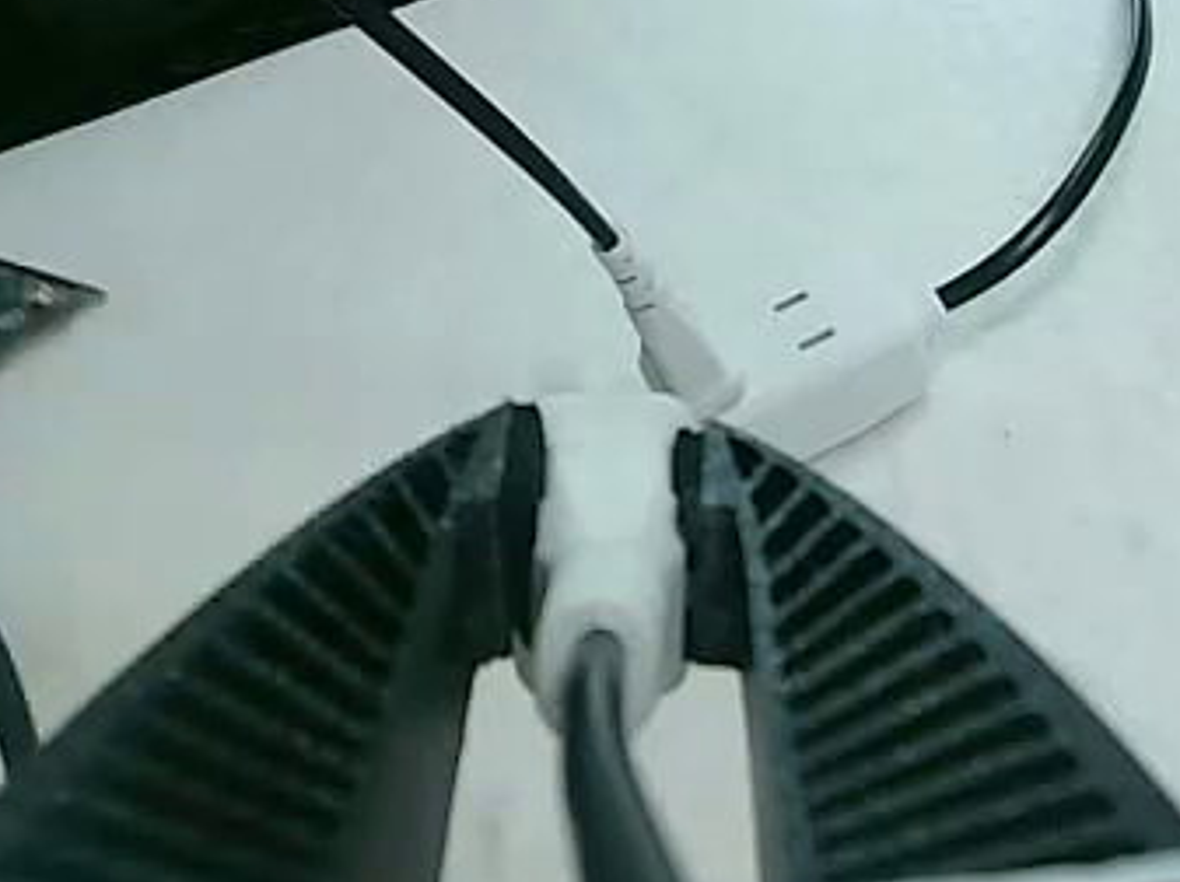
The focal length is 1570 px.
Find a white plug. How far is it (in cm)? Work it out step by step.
Position in the image: (607, 575)
Endpoints: (533, 556), (683, 566)
Size in the image = sqrt((683 - 533)**2 + (566 - 556)**2) = 150 px
True size ~ 1.1 cm
Depth = focal length * true size / size in the image = 1570 * 1.1 / 150 = 11.5 cm
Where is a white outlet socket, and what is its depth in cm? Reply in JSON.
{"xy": [845, 365], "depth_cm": 27.8}
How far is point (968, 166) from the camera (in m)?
0.33
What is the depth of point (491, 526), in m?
0.12
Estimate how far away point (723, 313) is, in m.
0.28
